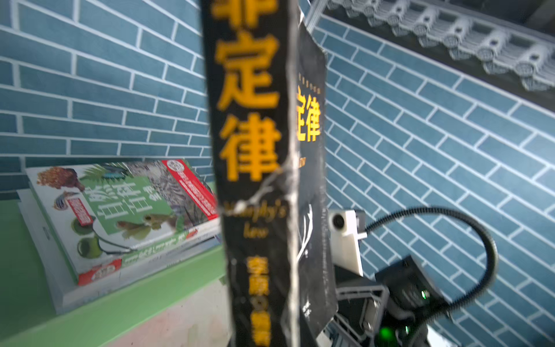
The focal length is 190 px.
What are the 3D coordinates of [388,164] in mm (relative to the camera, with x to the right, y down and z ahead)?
(368, -73, 602)

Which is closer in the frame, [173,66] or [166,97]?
[173,66]

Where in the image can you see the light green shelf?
(120, 300)

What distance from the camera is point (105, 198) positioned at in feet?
0.97

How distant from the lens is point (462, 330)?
0.56 meters

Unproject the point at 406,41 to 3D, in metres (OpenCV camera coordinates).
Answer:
(0.380, -0.386, 0.541)

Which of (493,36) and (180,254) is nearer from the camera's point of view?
(180,254)

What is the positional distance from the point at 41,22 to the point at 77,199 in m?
0.26

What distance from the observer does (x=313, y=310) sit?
0.13 metres

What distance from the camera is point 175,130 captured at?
1.883 feet

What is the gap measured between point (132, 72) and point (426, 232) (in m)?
0.85

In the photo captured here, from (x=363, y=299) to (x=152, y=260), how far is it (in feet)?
0.97

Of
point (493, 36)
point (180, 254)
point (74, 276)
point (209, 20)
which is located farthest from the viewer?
point (493, 36)

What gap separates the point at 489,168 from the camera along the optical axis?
1.591 feet

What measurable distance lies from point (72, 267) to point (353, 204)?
68.8 cm

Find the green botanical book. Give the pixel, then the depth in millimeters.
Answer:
(120, 204), 302 millimeters

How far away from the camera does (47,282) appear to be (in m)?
0.24

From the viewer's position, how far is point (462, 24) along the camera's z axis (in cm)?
47.9

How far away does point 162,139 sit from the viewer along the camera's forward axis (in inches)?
22.15
